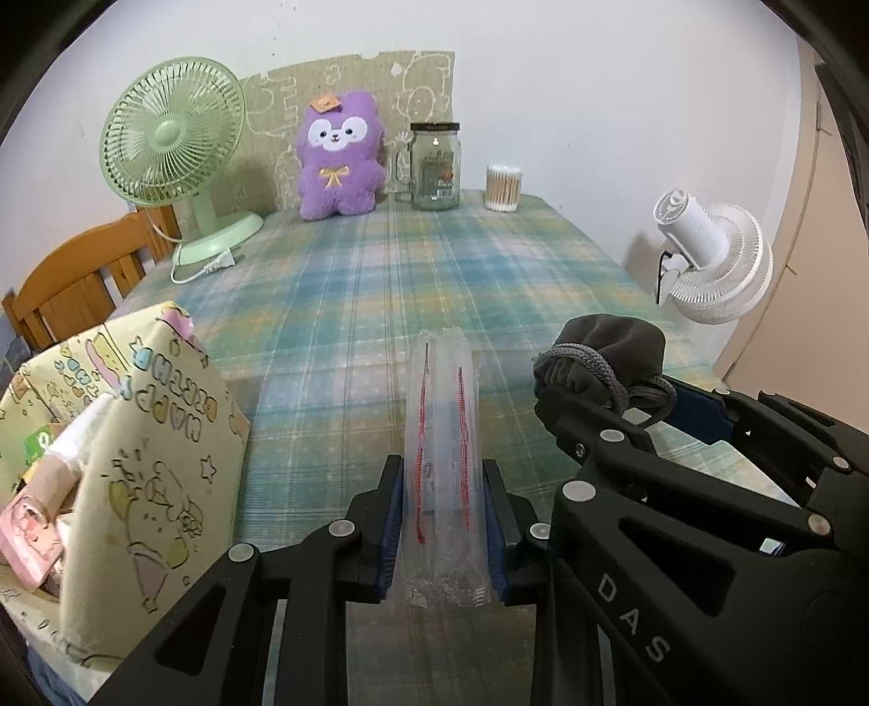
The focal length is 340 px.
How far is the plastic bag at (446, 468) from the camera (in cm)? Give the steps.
True span ≈ 2.4 cm
Endpoints: (405, 471), (481, 466)
Span in pixels = √((481 - 405)² + (471 - 466)²) = 76 px
Depth = focal length · true span / span in pixels = 340 · 2.4 / 76 = 10.7 cm
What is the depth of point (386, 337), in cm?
24.6
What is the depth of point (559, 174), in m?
0.53
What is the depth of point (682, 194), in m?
0.42
